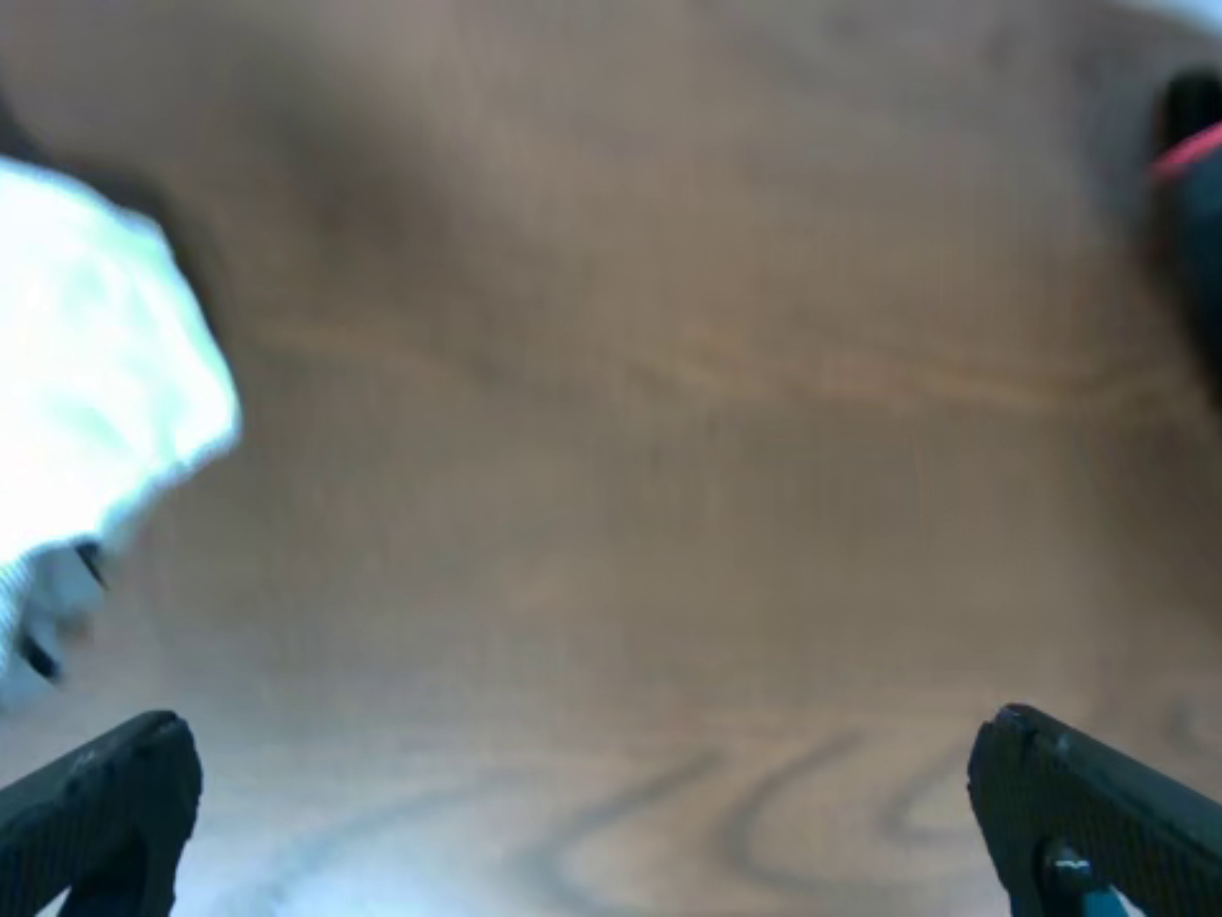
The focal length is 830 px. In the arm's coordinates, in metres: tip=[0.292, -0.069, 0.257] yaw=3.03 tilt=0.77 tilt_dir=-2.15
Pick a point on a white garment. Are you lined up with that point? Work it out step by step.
White garment: pixel (3, 396)
Where the gripper would land if lowered vertically: (322, 666)
Offset right in the picture ≈ -0.101 m
Offset up in the picture ≈ 0.075 m
Picture right, in the arm's axes = (cos(yaw), sin(yaw)) = (cos(3.03), sin(3.03)) = (-0.994, 0.111)
Picture up, in the arm's axes = (-sin(yaw), cos(yaw)) = (-0.111, -0.994)
Move = offset right × picture right + offset up × picture up = -0.101 × (-0.994, 0.111) + 0.075 × (-0.111, -0.994) = (0.092, -0.086) m
Goal = tip + move = (0.292, -0.069) + (0.092, -0.086) = (0.384, -0.155) m
Distance to move = √(0.092² + (-0.086)²) = 0.126 m
Lined up (within 0.02 m)? 0.126 ≥ 0.02, so no
